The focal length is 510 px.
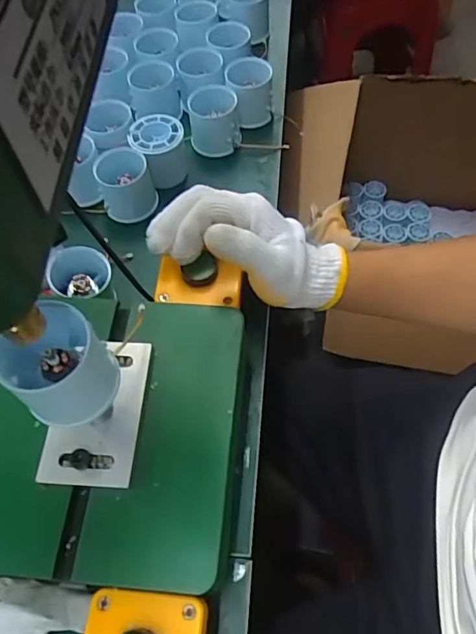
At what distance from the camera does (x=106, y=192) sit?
48.7 centimetres

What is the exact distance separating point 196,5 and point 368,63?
145.0 centimetres

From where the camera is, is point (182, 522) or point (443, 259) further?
point (443, 259)

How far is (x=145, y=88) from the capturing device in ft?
1.81

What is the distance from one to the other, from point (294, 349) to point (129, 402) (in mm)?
594

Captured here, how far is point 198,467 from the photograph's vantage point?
1.089ft

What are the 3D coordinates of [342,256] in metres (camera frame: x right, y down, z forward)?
(0.088, -0.051, 0.427)

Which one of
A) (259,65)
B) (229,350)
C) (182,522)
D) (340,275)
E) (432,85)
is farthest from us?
(432,85)

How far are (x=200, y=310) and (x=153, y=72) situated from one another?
1.099 feet

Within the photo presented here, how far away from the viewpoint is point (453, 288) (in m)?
0.45

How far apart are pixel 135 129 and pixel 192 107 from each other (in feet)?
0.23

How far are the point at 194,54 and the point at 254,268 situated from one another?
339mm

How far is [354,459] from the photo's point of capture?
0.55m

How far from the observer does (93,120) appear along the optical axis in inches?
21.32

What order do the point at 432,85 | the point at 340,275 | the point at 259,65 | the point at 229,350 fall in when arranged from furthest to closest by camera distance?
the point at 432,85
the point at 259,65
the point at 340,275
the point at 229,350

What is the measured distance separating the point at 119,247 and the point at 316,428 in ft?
0.98

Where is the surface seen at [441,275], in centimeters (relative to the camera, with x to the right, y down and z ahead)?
(18.1, -3.7, 44.9)

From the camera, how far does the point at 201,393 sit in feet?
1.17

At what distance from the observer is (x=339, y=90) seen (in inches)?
45.12

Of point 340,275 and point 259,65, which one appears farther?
point 259,65

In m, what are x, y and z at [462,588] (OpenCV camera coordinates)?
(0.184, 0.223, 0.414)

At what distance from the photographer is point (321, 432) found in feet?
1.89

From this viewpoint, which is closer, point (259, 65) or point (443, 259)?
point (443, 259)
